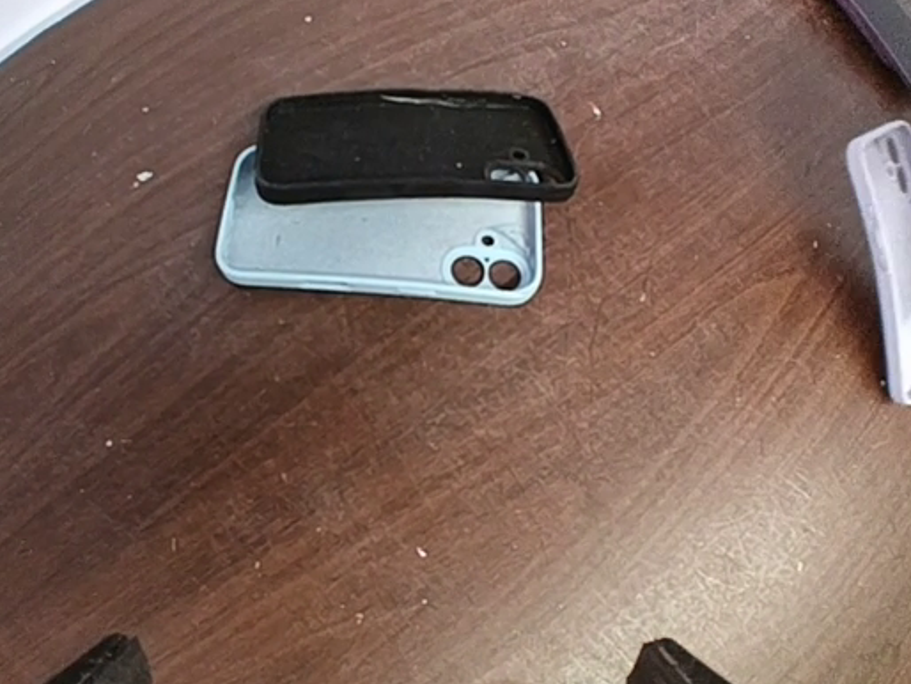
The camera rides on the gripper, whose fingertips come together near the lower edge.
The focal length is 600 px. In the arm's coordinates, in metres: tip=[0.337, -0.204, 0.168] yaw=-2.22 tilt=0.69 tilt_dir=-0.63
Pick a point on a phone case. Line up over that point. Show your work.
Phone case: at (452, 248)
Going straight down, the gripper lands at: (394, 592)
Gap right in the image ≈ 0.027 m
Gap up in the image ≈ 0.156 m
Image right, in the arm's axes = (cos(yaw), sin(yaw)) = (cos(-2.22), sin(-2.22)) = (-0.605, -0.797)
Image up, in the arm's axes = (-sin(yaw), cos(yaw)) = (0.797, -0.605)
Move = gap right × image right + gap up × image up = 0.027 × (-0.605, -0.797) + 0.156 × (0.797, -0.605) = (0.108, -0.116) m
New position = tip + move = (0.337, -0.204) + (0.108, -0.116) = (0.445, -0.320) m
Length of the move = √(0.108² + (-0.116)²) = 0.158 m
Already lined up (within 0.02 m)? 0.158 ≥ 0.02, so no
